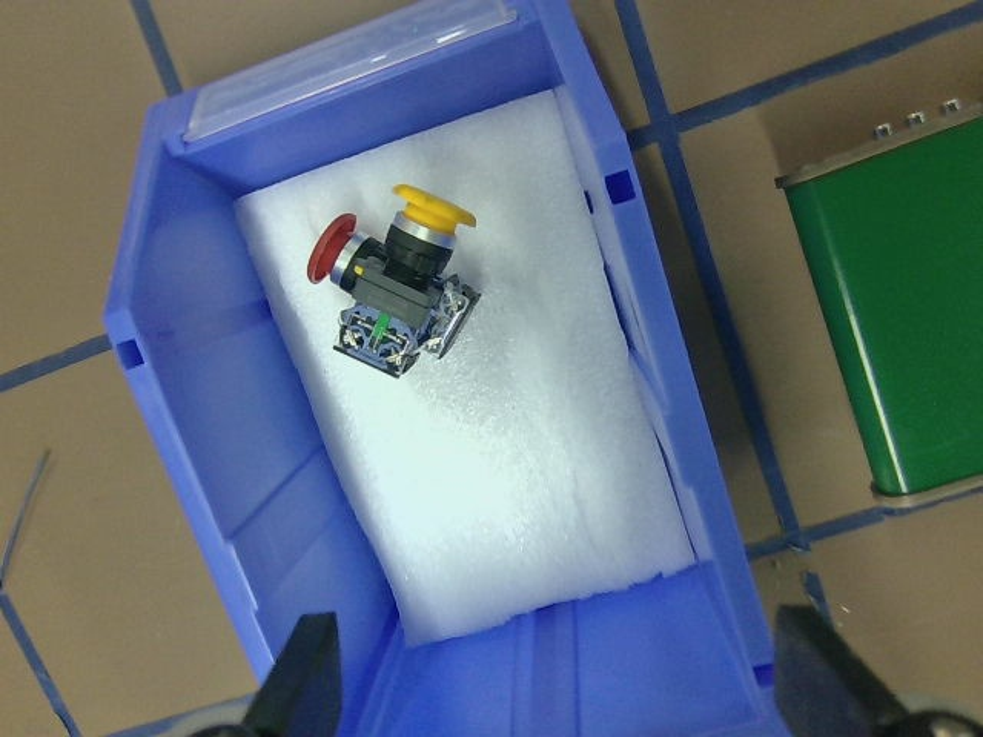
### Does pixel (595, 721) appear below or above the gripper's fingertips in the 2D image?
Below

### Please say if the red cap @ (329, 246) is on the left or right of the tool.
Left

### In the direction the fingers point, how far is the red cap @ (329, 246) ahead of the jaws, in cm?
~18 centimeters

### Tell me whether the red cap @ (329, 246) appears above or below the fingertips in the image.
Above

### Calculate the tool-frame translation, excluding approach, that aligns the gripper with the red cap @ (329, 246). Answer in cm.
Left by 9 centimeters, up by 10 centimeters

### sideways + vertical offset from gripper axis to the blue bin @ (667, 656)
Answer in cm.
Right by 6 centimeters, down by 9 centimeters

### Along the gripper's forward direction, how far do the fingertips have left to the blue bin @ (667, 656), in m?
~0.16 meters

